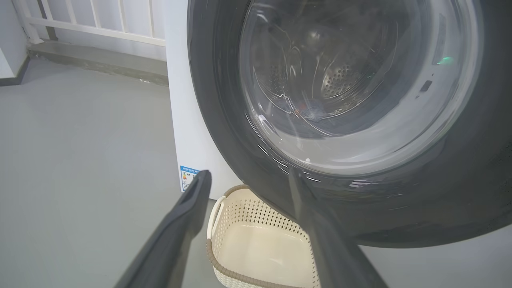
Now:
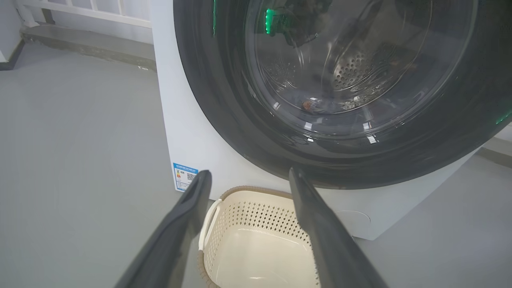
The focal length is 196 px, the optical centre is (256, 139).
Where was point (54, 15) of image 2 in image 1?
[57, 32]
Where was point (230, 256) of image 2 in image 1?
[234, 250]
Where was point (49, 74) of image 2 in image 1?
[55, 88]
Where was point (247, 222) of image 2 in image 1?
[248, 219]
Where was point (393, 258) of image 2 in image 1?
[382, 248]
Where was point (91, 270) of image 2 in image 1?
[106, 266]
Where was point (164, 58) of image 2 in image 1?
[175, 74]
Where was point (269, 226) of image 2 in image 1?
[268, 222]
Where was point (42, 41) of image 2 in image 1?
[46, 57]
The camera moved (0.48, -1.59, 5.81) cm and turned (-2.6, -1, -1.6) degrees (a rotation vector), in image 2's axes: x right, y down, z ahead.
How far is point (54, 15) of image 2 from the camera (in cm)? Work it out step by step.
Same point in image 1: (57, 32)
Lens distortion: too large to triangulate
Depth ≈ 118.2 cm
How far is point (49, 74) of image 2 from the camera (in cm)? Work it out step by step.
Same point in image 1: (55, 88)
Lens distortion: too large to triangulate
Depth ≈ 95.2 cm
